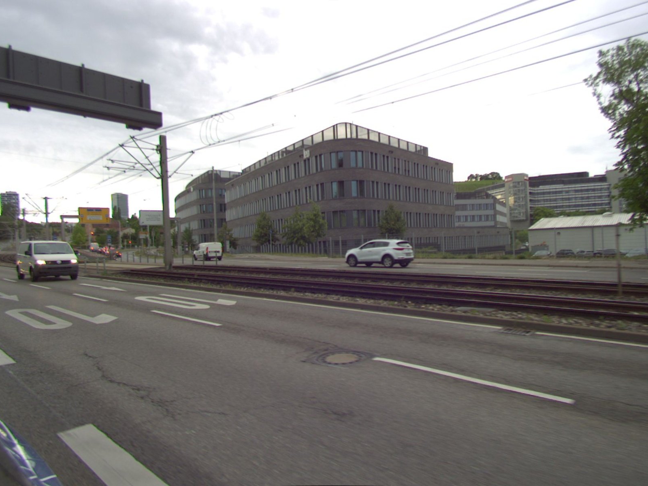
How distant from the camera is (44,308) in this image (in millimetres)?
10595

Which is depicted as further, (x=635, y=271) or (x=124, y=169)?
(x=124, y=169)

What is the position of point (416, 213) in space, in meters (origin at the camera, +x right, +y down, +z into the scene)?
(13.68, -4.31, 59.53)

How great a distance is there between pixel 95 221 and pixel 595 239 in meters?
83.1

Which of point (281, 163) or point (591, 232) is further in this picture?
point (591, 232)

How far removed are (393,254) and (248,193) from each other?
51.6 m

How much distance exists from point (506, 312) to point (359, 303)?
3.27 meters

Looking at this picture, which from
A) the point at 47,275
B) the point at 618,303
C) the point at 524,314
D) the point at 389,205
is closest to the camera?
the point at 524,314

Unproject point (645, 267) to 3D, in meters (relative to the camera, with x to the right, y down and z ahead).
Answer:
(15.68, 1.15, 19.24)

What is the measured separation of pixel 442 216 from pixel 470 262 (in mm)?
41746

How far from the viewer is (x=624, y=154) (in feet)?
118

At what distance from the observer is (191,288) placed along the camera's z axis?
1485cm

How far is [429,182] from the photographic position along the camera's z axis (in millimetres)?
63087

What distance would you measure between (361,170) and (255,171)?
77.8 feet

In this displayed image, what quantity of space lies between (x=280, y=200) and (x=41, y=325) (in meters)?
53.3

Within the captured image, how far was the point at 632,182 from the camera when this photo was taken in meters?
36.1

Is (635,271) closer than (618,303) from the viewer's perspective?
No

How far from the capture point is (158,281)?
60.1 ft

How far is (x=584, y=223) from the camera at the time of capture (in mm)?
70680

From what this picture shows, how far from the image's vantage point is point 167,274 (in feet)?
70.2

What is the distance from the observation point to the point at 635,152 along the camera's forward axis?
115 ft

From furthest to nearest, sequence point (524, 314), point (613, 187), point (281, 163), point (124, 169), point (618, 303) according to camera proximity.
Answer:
point (281, 163) → point (613, 187) → point (124, 169) → point (618, 303) → point (524, 314)

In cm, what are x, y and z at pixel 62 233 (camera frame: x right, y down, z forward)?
(-4028, -149, 6345)
